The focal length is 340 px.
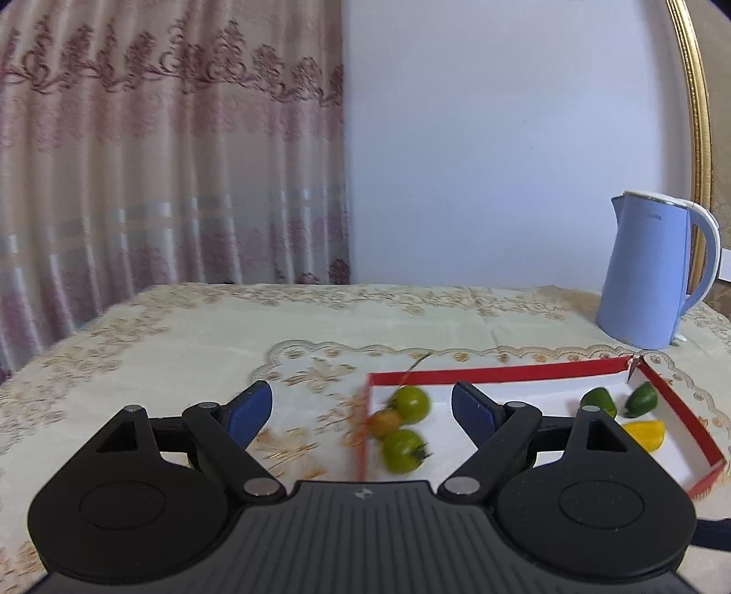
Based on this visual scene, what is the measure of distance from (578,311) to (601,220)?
0.658 metres

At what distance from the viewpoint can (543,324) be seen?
18.96 inches

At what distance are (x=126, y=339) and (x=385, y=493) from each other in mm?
536

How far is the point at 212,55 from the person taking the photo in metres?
0.723

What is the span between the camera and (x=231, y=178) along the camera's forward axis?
35.12 inches

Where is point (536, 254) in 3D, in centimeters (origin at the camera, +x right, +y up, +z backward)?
(61.2, 17.5, -109.1)

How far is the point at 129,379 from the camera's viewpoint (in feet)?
1.137

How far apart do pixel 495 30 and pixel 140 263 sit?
135.4 centimetres

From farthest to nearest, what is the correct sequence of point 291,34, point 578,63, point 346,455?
point 291,34 → point 578,63 → point 346,455

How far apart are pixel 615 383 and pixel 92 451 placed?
44.4 cm

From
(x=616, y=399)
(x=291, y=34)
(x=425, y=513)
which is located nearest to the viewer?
(x=425, y=513)

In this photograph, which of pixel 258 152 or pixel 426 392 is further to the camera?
pixel 258 152

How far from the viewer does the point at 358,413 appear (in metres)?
0.312

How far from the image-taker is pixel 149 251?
765 mm

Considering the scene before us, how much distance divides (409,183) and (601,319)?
2.968 feet

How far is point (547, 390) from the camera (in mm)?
314

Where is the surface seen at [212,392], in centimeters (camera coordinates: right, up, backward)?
(-16.3, -9.6, -33.7)

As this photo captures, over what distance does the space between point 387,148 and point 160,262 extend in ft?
2.898

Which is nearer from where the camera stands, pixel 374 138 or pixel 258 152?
pixel 258 152

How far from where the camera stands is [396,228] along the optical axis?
128.6 cm

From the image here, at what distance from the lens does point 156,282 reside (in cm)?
78.9

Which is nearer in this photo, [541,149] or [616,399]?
[616,399]

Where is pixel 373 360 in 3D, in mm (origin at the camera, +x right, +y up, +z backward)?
(12, -66, -404)
